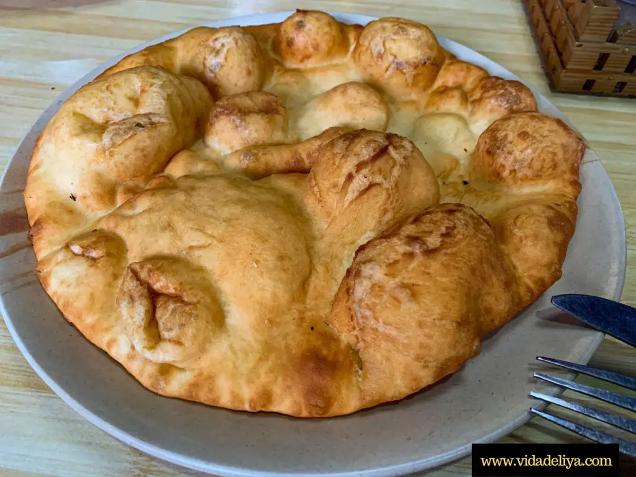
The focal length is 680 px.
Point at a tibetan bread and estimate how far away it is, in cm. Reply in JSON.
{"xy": [299, 212], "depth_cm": 25.1}
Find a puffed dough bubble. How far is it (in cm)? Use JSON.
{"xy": [528, 151], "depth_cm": 26.4}
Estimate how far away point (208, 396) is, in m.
0.222
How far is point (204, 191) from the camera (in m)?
0.248
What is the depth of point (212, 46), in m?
0.298
